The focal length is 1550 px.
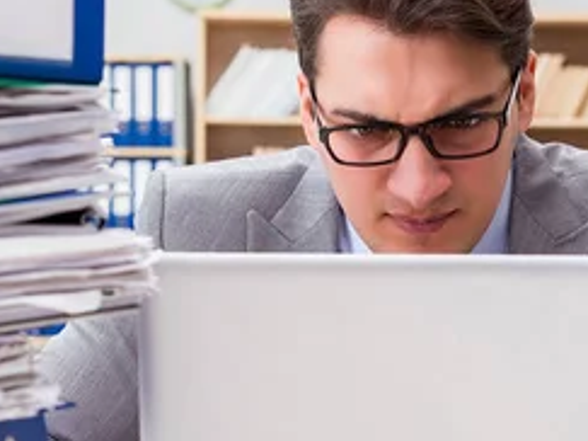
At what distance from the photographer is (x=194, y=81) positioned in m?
5.69

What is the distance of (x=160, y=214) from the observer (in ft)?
6.73

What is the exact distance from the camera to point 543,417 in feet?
3.19

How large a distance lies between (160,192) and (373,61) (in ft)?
1.46

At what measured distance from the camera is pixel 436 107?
173 centimetres

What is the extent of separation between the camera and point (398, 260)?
976 mm

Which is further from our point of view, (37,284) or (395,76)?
(395,76)

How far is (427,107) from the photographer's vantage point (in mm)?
1727

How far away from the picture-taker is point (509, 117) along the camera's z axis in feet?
5.92

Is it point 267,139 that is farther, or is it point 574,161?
point 267,139

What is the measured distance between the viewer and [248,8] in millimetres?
5885

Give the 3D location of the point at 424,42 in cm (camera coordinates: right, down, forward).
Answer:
(15, -20, 173)

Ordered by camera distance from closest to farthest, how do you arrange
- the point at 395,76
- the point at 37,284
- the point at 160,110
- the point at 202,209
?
1. the point at 37,284
2. the point at 395,76
3. the point at 202,209
4. the point at 160,110

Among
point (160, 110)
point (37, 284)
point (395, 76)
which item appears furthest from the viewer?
point (160, 110)

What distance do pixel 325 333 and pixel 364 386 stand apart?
42 millimetres

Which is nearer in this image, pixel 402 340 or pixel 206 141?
pixel 402 340

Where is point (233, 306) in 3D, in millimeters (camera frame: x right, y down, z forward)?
(-39, 55, 993)

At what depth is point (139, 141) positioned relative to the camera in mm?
5444

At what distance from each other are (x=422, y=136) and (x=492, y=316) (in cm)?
78

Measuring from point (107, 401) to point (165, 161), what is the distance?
366cm

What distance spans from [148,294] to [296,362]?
103 millimetres

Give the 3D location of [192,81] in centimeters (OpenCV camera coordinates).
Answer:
(-38, -51, 582)

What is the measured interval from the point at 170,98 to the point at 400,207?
12.2ft
